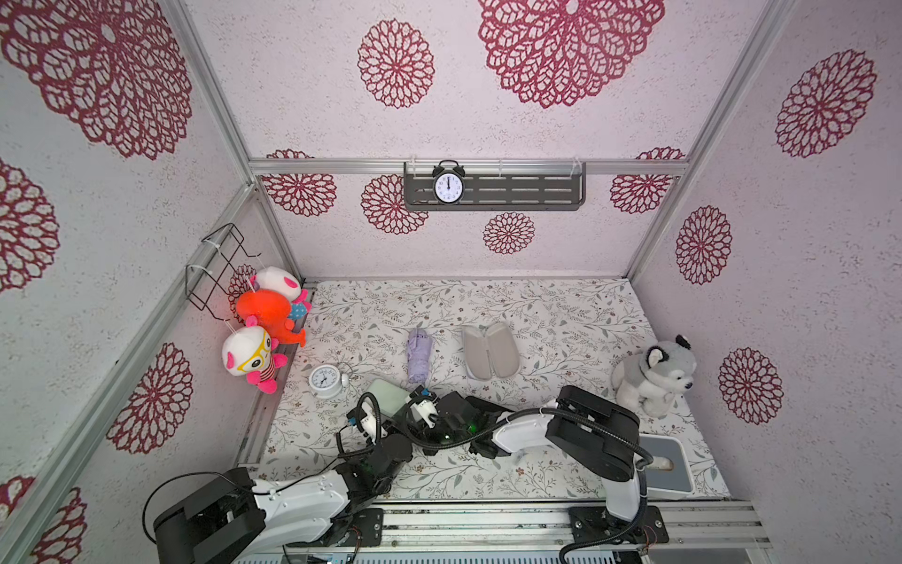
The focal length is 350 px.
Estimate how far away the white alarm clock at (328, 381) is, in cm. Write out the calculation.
True size ≈ 10.9 cm
Endpoints: (307, 381), (349, 381)
Size in the image = 349 − 307 = 42 px
Distance from the camera = focal length × true size ÷ size in the image = 350 × 10.9 ÷ 42 = 90.8 cm
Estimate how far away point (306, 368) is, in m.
1.02
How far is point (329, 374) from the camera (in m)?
0.96
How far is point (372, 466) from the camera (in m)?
0.66
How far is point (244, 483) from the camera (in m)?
0.47
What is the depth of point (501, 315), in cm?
114.4
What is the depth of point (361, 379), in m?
0.99
